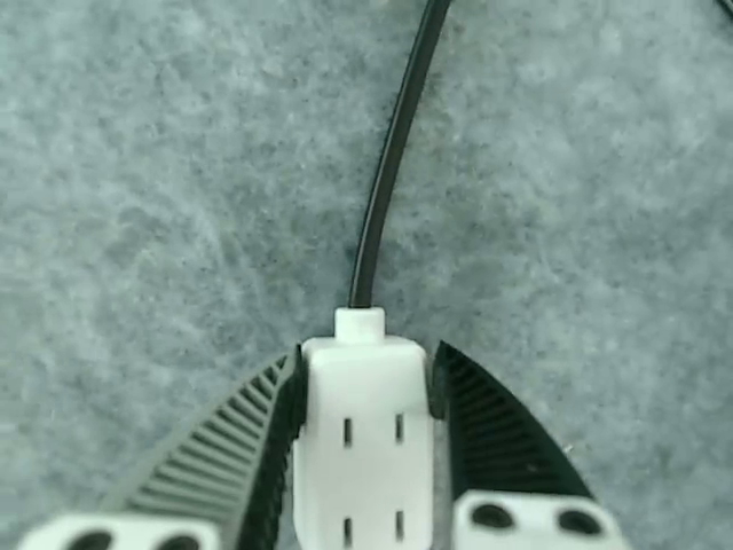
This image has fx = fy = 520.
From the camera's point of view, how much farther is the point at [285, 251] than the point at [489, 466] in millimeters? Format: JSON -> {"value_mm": 39}
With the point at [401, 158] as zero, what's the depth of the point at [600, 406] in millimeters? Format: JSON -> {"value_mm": 24}
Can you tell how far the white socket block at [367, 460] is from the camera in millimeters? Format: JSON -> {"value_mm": 114}
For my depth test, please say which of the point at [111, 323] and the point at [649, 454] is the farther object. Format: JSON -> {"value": "point at [649, 454]"}
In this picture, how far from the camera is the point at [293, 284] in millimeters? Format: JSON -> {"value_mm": 124}
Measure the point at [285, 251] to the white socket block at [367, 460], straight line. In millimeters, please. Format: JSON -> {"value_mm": 51}
